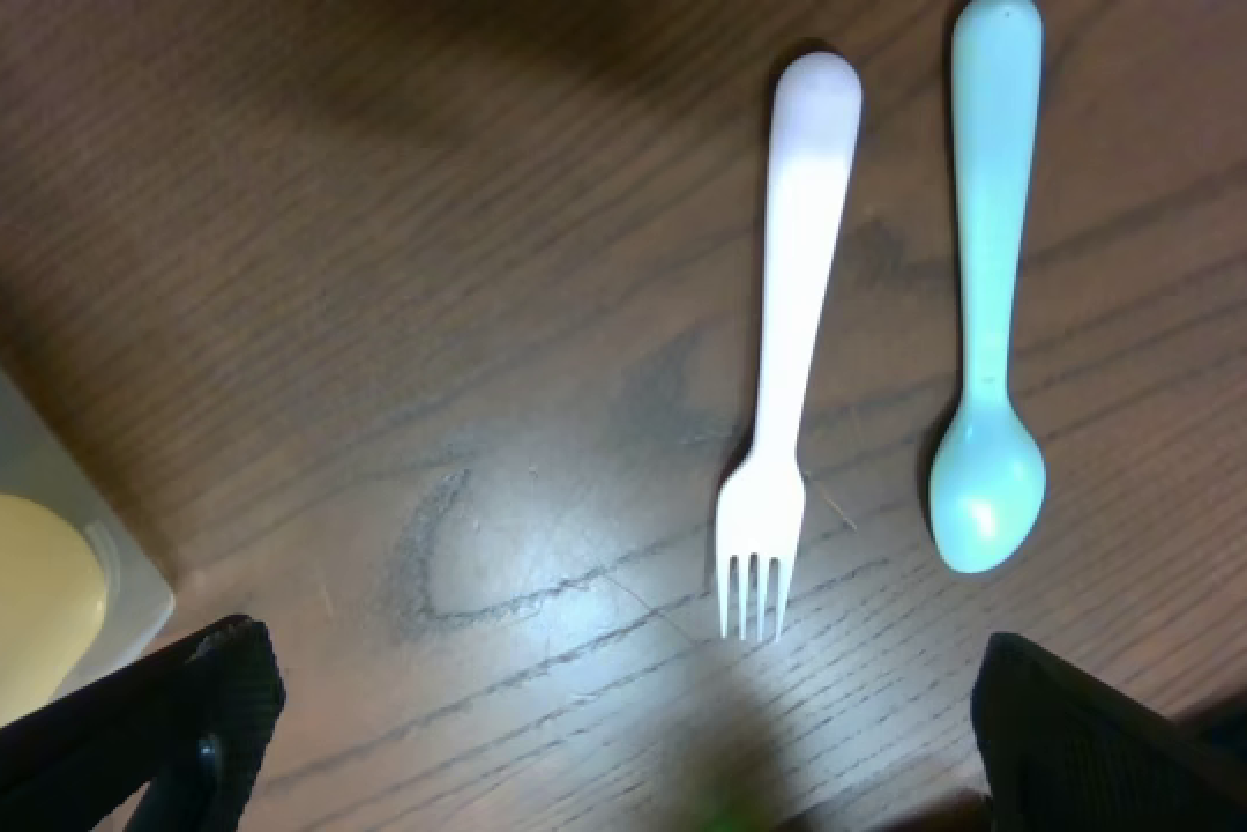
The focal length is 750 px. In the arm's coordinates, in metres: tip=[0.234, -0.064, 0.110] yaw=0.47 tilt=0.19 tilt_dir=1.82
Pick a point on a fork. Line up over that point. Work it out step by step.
Fork: at (818, 91)
Where the gripper would land: (597, 431)
Gap right in the image ≈ 0.055 m
Gap up in the image ≈ 0.090 m
Image right, in the arm's axes = (cos(yaw), sin(yaw)) = (cos(0.47), sin(0.47)) = (0.892, 0.453)
Image up, in the arm's axes = (-sin(yaw), cos(yaw)) = (-0.453, 0.892)
Move = gap right * image right + gap up * image up = 0.055 * (0.892, 0.453) + 0.090 * (-0.453, 0.892) = (0.008, 0.105) m
Target = tip + move = (0.234, -0.064) + (0.008, 0.105) = (0.242, 0.041) m
Length of the move = sqrt(0.008^2 + 0.105^2) = 0.105 m
Lined up already (within 0.02 m)? 0.105 >= 0.02, so no
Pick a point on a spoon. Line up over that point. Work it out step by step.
Spoon: at (987, 474)
Where the gripper would land: (597, 431)
Gap right in the image ≈ 0.110 m
Gap up in the image ≈ -0.010 m
Image right, in the arm's axes = (cos(yaw), sin(yaw)) = (cos(0.47), sin(0.47)) = (0.892, 0.453)
Image up, in the arm's axes = (-sin(yaw), cos(yaw)) = (-0.453, 0.892)
Move = gap right * image right + gap up * image up = 0.110 * (0.892, 0.453) + (-0.010) * (-0.453, 0.892) = (0.103, 0.041) m
Target = tip + move = (0.234, -0.064) + (0.103, 0.041) = (0.337, -0.023) m
Length of the move = sqrt(0.103^2 + 0.041^2) = 0.111 m
Lined up already (within 0.02 m)? 0.111 >= 0.02, so no
